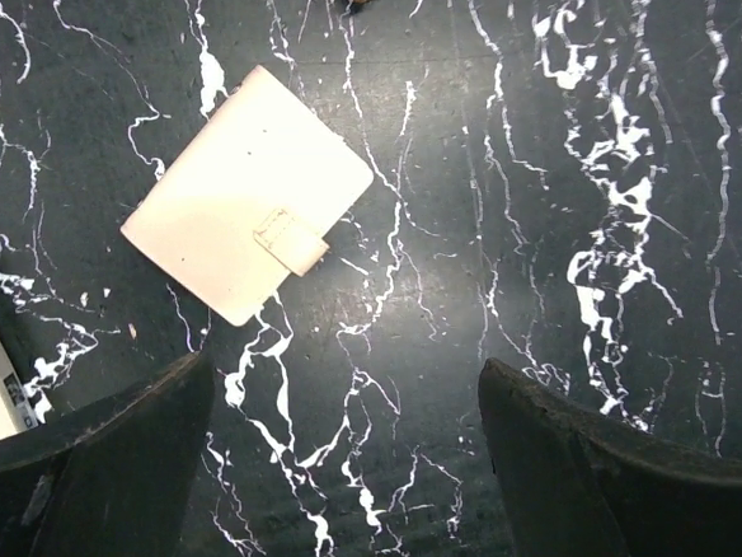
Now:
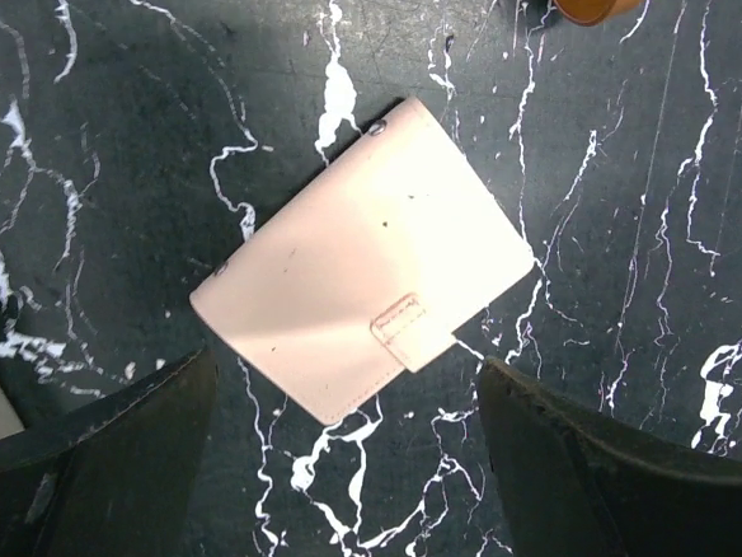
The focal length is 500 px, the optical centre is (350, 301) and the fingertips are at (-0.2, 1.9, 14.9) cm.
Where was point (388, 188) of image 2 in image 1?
[249, 128]
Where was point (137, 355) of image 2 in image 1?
[88, 285]
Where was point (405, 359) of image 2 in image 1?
[289, 263]
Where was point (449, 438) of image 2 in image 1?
[355, 350]
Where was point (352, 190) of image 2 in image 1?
[224, 133]
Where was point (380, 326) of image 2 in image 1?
[260, 233]
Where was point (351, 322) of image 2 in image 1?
[237, 232]
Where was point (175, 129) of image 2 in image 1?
[101, 108]
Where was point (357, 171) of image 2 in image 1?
[225, 118]
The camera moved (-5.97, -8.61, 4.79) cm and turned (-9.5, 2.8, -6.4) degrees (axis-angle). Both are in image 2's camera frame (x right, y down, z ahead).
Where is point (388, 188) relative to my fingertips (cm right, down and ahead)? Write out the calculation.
Same point in image 1: (249, 128)
Lens distortion: small
With the camera's turn undone = (249, 128) rotated by (9.5, -2.8, 6.4) degrees = (241, 13)
Shift in y = 13 − 188 = -175 px
Pixels from centre = 13 − 301 = -288 px
Depth = (focal length × move down − pixels from centre × move ahead) / shift = (500 × (-8.61) − (-288) × 4.79) / (-175) = (-4305 − (-1379.52)) / (-175) = -2925.48 / (-175) = 16.7 cm
Right of the camera = (x − centre x) × depth / focal length = (388 − 350) × 16.7 / 500 = 1.3 cm
Down from the camera = (y − centre y) × depth / focal length = (188 − 301) × 16.7 / 500 = -3.8 cm
Offset = (right, down, depth) − fingertips = (1.3, -3.8, 16.7) − (-0.2, 1.9, 14.9) = (1.5, -5.7, 1.8) cm
Is that point where the fingertips would close? no
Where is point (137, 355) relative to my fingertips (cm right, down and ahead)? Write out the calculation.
Same point in image 1: (88, 285)
Lens distortion: small
With the camera's turn undone = (88, 285) rotated by (9.5, -2.8, 6.4) degrees = (57, 167)
Shift in y = 167 − 355 = -188 px
Pixels from centre = 167 − 301 = -134 px
Depth = (focal length × move down − pixels from centre × move ahead) / shift = (500 × (-8.61) − (-134) × 4.79) / (-188) = (-4305 − (-641.86)) / (-188) = -3663.14 / (-188) = 19.5 cm
Right of the camera = (x − centre x) × depth / focal length = (137 − 350) × 19.5 / 500 = -8.3 cm
Down from the camera = (y − centre y) × depth / focal length = (355 − 301) × 19.5 / 500 = 2.1 cm
Offset = (right, down, depth) − fingertips = (-8.3, 2.1, 19.5) − (-0.2, 1.9, 14.9) = (-8.1, 0.2, 4.6) cm
Is that point where the fingertips would close? no
